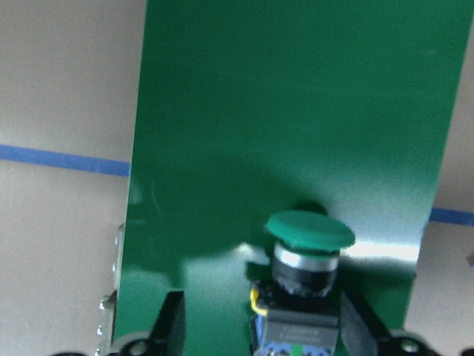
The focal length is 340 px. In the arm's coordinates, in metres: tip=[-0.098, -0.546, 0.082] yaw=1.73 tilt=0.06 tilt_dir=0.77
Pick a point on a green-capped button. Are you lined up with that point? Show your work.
Green-capped button: pixel (305, 230)
Going straight down, the gripper lands at: (265, 302)
Offset right in the image ≈ 0.018 m
Offset up in the image ≈ 0.035 m
Image right, in the arm's axes = (cos(yaw), sin(yaw)) = (cos(1.73), sin(1.73)) = (-0.159, 0.987)
Image up, in the arm's axes = (-sin(yaw), cos(yaw)) = (-0.987, -0.159)
Move = offset right · image right + offset up · image up = 0.018 · (-0.159, 0.987) + 0.035 · (-0.987, -0.159) = (-0.037, 0.012) m
Goal = tip + move = (-0.098, -0.546) + (-0.037, 0.012) = (-0.135, -0.534) m
Distance to move = √((-0.037)² + 0.012²) = 0.039 m
Lined up (within 0.02 m)? 0.039 ≥ 0.02, so no
